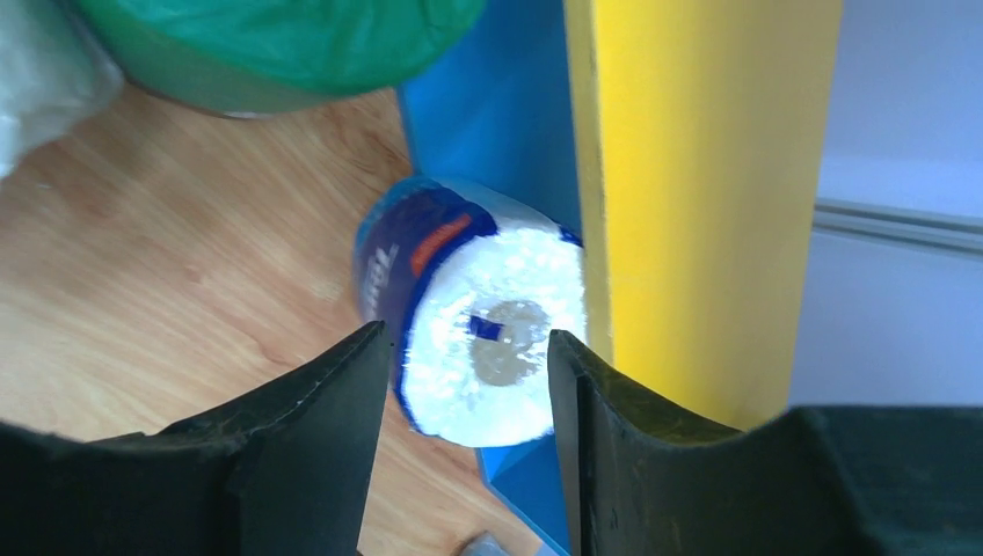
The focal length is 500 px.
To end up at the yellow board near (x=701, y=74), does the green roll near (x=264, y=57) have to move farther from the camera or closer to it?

Farther

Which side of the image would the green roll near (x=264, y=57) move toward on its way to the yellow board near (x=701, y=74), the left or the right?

Right

